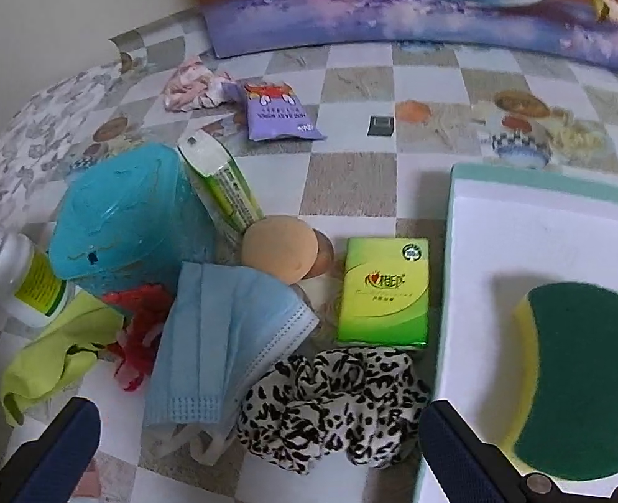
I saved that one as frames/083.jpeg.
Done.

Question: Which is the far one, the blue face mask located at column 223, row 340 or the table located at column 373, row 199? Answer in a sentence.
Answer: The table is deeper.

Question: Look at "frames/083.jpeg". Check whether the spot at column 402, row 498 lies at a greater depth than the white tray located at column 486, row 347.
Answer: no

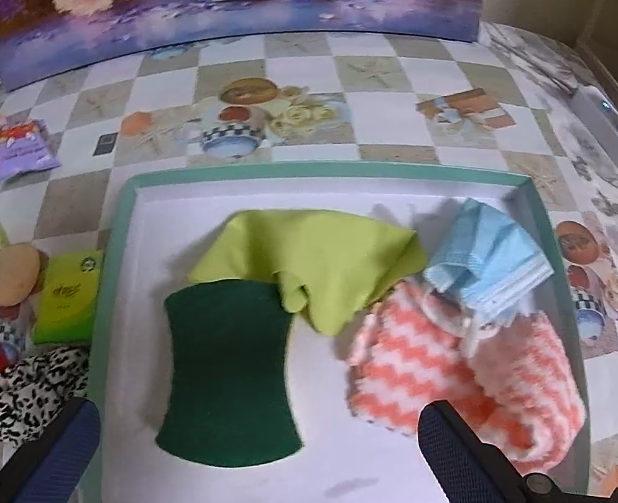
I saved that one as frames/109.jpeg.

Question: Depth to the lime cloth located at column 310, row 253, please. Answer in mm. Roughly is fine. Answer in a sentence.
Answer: That's 215 mm.

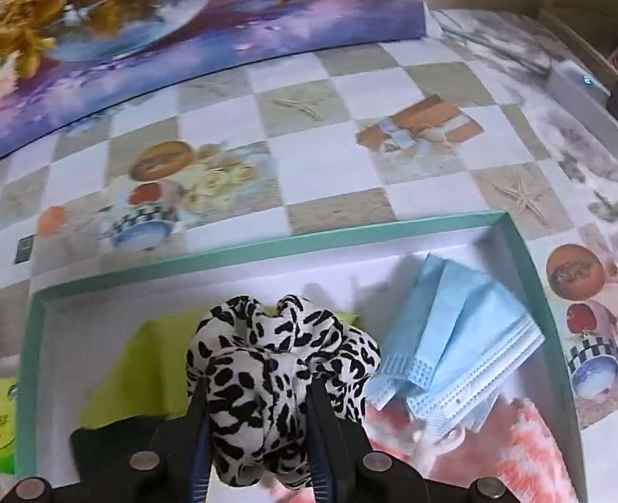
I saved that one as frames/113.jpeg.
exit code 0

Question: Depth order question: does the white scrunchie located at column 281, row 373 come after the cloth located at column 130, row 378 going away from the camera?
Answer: no

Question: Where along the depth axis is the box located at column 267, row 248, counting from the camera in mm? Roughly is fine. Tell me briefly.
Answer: 199 mm.

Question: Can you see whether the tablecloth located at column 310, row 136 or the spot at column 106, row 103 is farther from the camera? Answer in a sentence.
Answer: It's the spot at column 106, row 103.

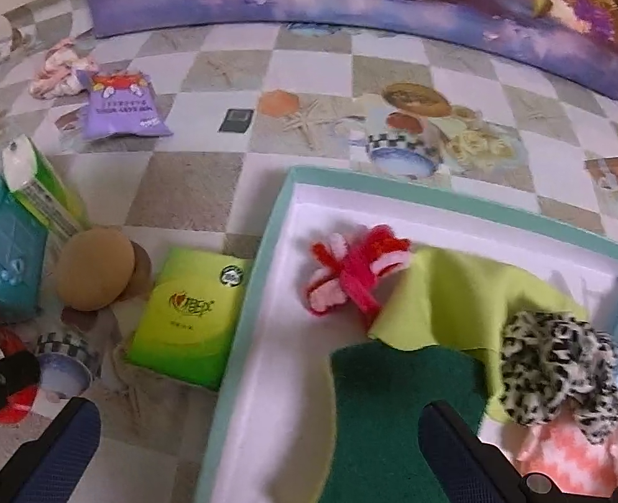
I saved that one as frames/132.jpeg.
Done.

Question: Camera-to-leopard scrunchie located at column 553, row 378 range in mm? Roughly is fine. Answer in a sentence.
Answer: Its depth is about 128 mm.

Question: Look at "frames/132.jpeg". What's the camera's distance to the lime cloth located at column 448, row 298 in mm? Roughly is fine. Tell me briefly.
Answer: 170 mm, roughly.

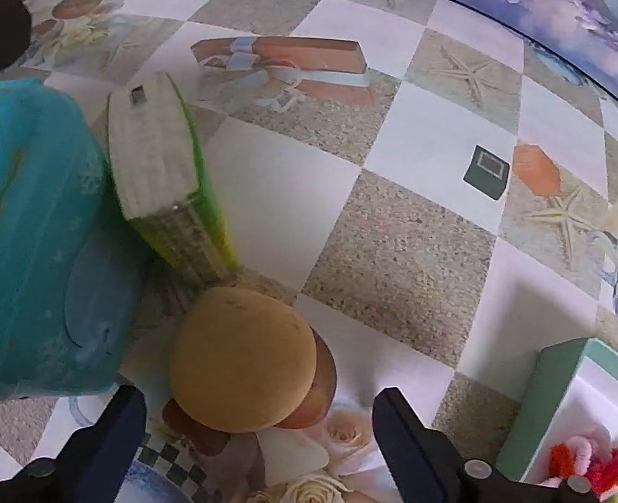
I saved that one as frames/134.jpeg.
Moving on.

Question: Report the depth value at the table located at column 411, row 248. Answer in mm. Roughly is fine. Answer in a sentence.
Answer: The depth is 149 mm.

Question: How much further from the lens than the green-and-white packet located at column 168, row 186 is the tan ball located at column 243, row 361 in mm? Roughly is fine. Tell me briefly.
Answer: Estimated 34 mm.

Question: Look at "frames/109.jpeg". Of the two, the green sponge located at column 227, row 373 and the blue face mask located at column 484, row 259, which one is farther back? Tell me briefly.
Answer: Looks like the blue face mask.

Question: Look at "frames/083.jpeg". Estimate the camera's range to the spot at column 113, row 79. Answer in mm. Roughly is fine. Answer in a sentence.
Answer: Its depth is about 476 mm.

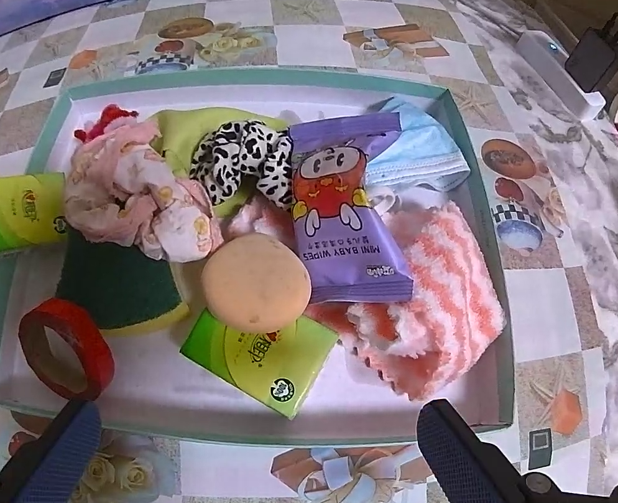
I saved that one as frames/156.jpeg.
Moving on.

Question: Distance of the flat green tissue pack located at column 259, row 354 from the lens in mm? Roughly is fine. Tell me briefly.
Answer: 171 mm from the camera.

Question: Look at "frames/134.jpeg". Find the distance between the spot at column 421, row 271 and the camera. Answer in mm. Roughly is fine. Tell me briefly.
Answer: 146 mm or so.

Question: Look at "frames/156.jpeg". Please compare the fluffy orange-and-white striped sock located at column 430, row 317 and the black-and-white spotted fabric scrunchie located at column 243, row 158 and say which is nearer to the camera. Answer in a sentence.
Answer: The closer one is the fluffy orange-and-white striped sock.

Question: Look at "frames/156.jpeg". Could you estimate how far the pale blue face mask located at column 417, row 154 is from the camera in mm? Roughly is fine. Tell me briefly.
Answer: About 230 mm from the camera.

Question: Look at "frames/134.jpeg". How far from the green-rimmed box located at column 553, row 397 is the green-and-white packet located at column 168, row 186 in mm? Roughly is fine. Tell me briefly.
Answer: 136 mm or so.

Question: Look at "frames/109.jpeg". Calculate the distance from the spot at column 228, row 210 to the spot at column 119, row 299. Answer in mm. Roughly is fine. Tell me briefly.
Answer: 95 mm or so.

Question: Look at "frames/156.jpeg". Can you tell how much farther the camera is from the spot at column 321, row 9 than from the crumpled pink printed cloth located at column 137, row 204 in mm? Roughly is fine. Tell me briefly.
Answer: Something like 169 mm.

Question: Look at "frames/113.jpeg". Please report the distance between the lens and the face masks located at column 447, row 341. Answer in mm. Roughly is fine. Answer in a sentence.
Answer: I'd estimate 161 mm.

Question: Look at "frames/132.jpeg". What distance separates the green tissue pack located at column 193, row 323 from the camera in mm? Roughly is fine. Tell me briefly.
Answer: About 161 mm.

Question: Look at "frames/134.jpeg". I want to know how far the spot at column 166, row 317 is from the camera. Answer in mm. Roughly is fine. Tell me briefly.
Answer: Roughly 135 mm from the viewpoint.

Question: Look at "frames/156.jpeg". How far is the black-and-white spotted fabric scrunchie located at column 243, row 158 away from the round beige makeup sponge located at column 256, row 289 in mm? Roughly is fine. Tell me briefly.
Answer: approx 69 mm

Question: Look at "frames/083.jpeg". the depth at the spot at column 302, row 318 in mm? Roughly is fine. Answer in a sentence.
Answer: The camera is 199 mm from the spot at column 302, row 318.

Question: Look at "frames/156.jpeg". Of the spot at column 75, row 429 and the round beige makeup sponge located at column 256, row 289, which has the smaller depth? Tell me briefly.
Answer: The spot at column 75, row 429, it seems.

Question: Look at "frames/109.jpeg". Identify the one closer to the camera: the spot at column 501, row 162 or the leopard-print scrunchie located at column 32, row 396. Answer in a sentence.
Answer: The closer one is the leopard-print scrunchie located at column 32, row 396.

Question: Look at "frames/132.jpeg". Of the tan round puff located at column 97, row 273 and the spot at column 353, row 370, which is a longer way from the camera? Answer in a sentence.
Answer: That's the tan round puff located at column 97, row 273.

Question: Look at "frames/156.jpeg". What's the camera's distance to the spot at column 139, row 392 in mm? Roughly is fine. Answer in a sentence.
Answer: It's 180 mm away.

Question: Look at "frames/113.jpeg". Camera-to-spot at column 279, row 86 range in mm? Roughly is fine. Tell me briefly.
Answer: Roughly 306 mm.

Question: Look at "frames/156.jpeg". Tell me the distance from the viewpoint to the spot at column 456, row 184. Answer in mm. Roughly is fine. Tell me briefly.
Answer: Depth: 244 mm.

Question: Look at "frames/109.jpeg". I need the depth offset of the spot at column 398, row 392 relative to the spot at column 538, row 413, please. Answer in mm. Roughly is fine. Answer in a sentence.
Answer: The spot at column 398, row 392 is 46 mm farther back.

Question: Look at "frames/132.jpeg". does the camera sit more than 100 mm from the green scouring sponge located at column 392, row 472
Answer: yes

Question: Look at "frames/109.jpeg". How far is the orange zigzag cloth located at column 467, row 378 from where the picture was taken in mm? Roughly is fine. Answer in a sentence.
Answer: I'd estimate 196 mm.

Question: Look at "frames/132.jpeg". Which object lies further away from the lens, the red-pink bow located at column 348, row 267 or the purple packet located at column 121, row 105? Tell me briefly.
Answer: Looks like the purple packet.

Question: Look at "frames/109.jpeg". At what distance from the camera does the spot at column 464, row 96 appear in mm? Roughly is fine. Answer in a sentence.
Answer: Its depth is about 327 mm.

